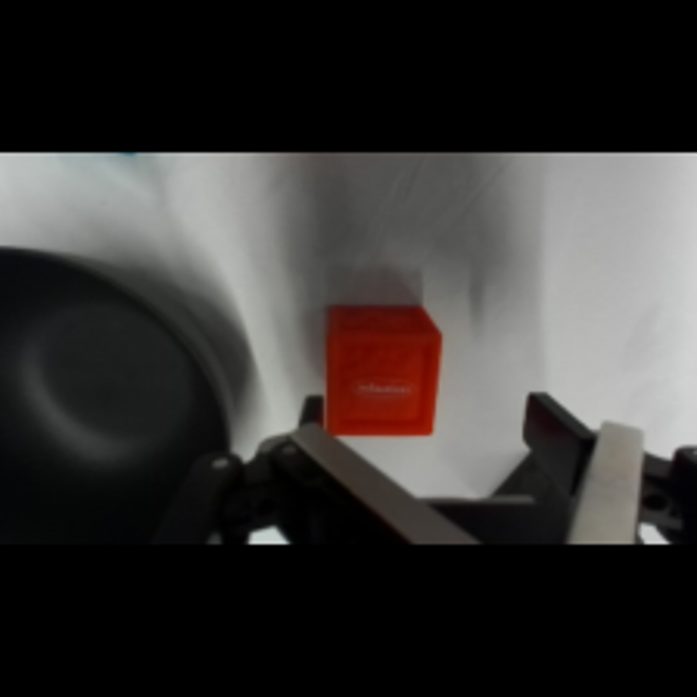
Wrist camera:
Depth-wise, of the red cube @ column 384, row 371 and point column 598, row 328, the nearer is the red cube @ column 384, row 371.
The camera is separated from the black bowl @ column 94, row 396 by 239 millimeters.
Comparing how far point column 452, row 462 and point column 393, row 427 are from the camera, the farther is point column 452, row 462.
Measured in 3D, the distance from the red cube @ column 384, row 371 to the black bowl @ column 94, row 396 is 188 millimeters.
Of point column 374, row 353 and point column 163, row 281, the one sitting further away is point column 163, row 281.
